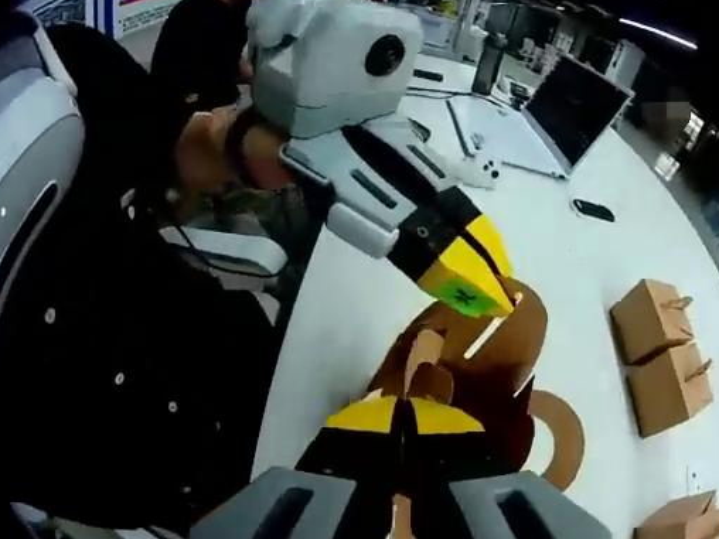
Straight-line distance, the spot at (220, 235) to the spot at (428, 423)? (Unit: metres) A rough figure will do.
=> 0.54 m
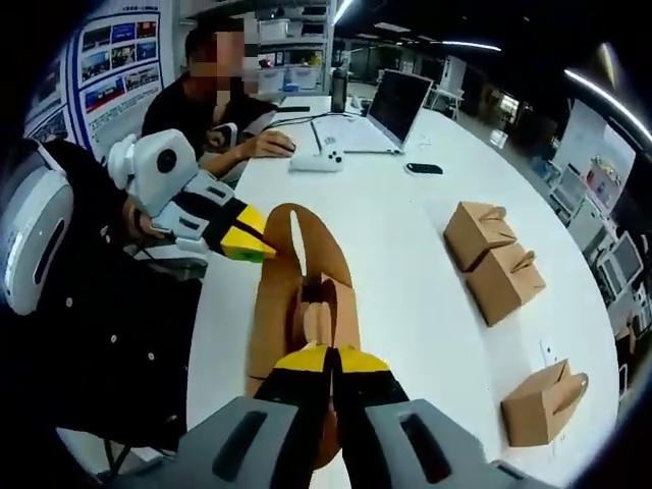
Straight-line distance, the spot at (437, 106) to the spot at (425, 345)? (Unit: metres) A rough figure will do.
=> 6.36 m
